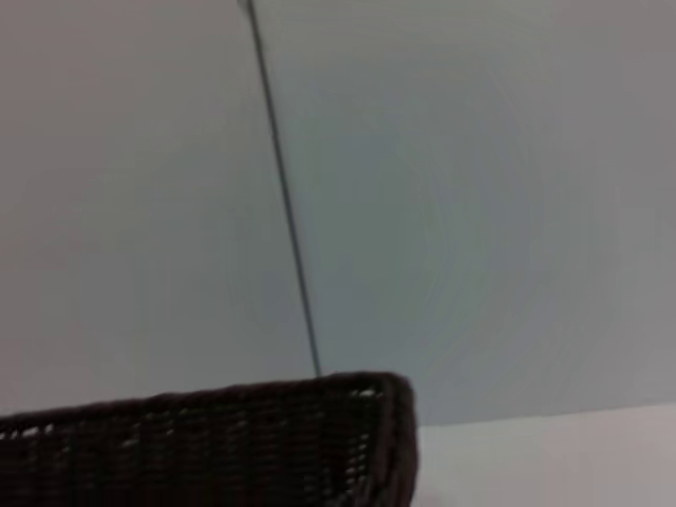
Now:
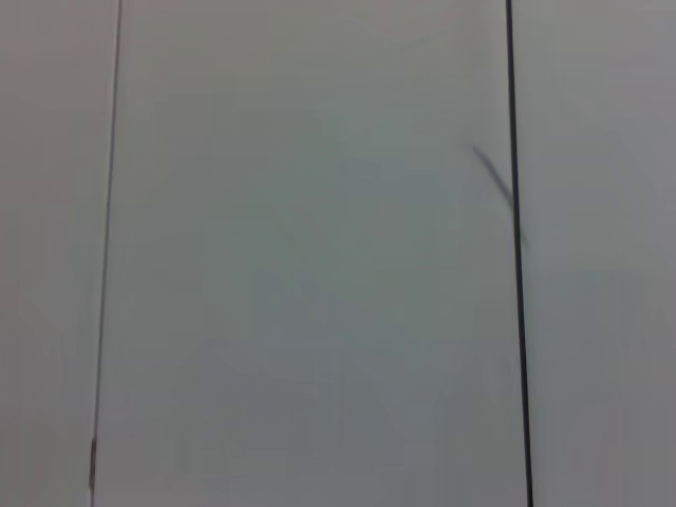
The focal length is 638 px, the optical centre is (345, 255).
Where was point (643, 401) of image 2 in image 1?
[373, 171]
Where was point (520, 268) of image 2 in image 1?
[264, 72]
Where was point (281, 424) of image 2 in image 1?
[68, 250]
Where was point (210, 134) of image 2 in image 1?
out of view
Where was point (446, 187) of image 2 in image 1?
out of view
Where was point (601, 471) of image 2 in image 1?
[348, 233]
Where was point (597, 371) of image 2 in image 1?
[336, 152]
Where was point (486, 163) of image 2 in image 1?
out of view
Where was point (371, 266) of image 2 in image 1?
[126, 87]
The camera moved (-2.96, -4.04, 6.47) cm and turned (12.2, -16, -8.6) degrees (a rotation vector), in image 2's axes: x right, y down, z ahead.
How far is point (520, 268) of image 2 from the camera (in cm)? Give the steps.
Same point in image 1: (264, 72)
Lens distortion: small
With the camera's turn undone = (264, 72) rotated by (-12.2, 16, 8.6) degrees = (461, 216)
Shift in x = 461 - 520 = -59 px
Pixels from centre = 461 - 345 = 116 px
Depth = (focal length · move right - pixels from centre · move ahead) / shift = (638 · (-2.96) - 116 · 6.47) / (-59) = (-1888.48 - 750.52) / (-59) = -2639 / (-59) = 44.7 cm
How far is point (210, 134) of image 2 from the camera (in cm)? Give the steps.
Same point in image 1: out of view, so can't triangulate
Depth by eye ≈ 51.4 cm
